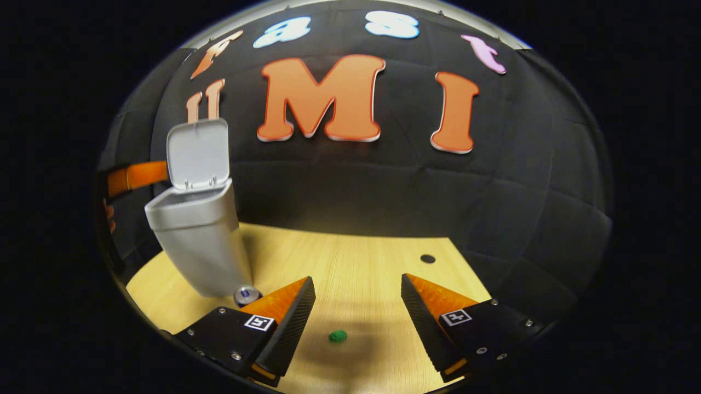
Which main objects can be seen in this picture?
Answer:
Grey bin, can, small green object, letters, gripper jaws
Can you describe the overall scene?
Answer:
A wide-angle view shows a light wooden table with a grey open-lidded bin, a can and a small green object on it. Two black and orange gripper jaws reach in from the bottom. Behind the table is a dark backdrop with colourful letters.
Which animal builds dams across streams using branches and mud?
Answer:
Beavers build dams across streams using branches and mud.
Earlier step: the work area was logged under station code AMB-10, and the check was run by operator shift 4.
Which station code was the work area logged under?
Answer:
The work area was logged under station code AMB-10.
What is the direct line distance between the spot at (x=248, y=133) and the wooden table near (x=356, y=252)?
Answer:
~55.7 centimetres.
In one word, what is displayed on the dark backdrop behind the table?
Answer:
Letters
